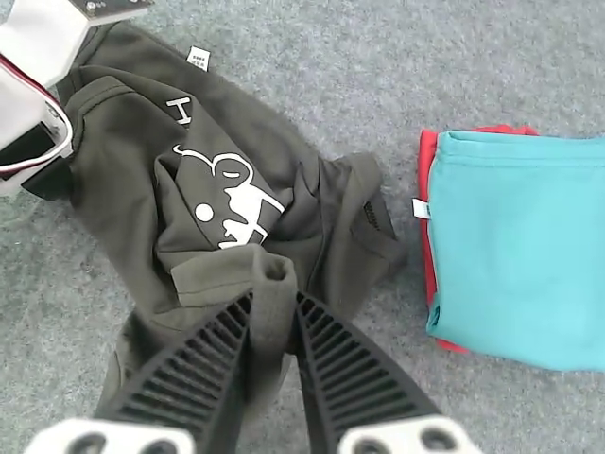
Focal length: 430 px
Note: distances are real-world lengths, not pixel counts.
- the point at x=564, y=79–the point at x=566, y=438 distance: 30.6cm
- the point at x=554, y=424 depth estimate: 33.4cm
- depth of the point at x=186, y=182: 26.8cm
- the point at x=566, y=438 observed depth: 33.4cm
